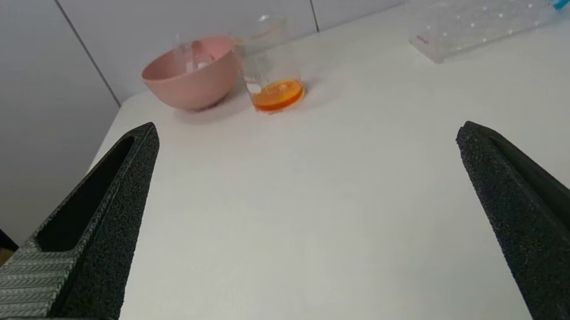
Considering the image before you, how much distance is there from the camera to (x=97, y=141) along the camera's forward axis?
2.549 feet

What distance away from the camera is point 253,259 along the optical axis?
321 mm

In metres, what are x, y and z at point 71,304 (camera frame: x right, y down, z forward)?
(-0.039, 0.027, 0.070)

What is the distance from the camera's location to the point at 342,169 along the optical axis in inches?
14.69

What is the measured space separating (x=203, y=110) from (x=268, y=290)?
1.106 ft

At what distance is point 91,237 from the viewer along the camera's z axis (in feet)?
0.26

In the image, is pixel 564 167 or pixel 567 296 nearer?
pixel 567 296

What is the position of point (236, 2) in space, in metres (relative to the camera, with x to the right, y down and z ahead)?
(-0.084, -0.273, 0.645)

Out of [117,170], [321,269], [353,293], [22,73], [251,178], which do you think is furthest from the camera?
[22,73]

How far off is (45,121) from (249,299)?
64.8cm

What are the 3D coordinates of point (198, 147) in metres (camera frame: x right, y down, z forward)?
(-0.110, -0.016, 0.485)

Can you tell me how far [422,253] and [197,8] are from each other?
1.801 feet

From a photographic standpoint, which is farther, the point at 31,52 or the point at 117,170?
the point at 31,52

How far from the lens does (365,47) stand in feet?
1.82

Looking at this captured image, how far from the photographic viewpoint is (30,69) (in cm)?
66.2

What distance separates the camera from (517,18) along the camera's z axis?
0.46 metres

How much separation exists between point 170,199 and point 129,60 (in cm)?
38.0

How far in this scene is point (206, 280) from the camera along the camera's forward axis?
0.32m

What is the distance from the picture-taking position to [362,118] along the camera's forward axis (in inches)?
16.88

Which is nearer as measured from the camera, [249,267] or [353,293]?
[353,293]

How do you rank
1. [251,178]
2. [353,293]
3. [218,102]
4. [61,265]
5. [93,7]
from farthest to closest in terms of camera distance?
[93,7], [218,102], [251,178], [353,293], [61,265]

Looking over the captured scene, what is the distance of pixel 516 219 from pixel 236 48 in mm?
417

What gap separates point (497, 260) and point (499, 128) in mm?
146
